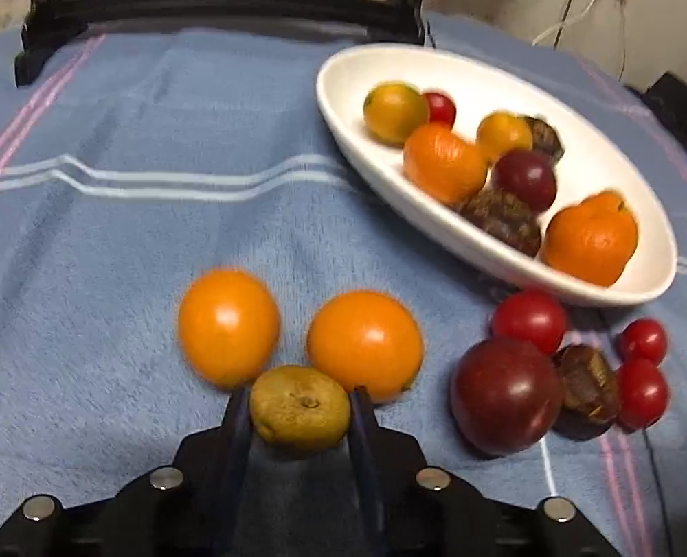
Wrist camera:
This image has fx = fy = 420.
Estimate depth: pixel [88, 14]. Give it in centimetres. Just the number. 27.8
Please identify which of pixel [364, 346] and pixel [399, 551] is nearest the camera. pixel [399, 551]
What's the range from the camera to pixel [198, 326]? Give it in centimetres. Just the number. 12.1
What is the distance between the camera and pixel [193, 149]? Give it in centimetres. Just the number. 21.5
